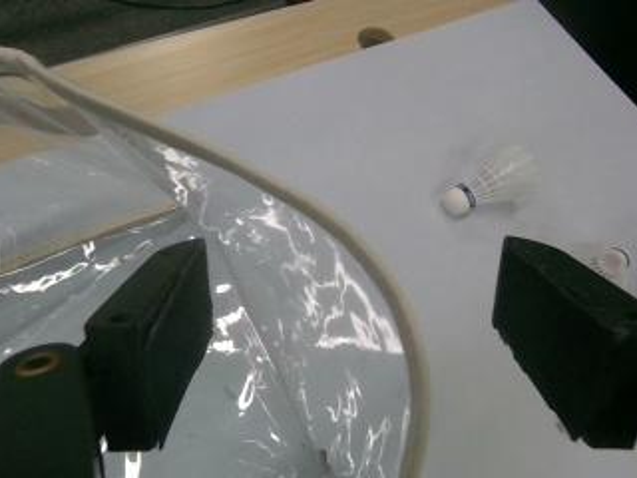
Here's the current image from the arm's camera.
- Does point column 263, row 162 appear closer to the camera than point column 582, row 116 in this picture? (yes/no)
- Yes.
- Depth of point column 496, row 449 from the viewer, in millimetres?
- 336 mm or so.
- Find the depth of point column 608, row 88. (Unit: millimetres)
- Somewhere near 535 mm.
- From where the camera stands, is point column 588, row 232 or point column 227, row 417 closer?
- Point column 227, row 417 is closer.
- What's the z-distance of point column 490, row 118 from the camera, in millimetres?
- It's 473 mm away.
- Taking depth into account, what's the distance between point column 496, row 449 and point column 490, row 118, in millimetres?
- It's about 329 mm.
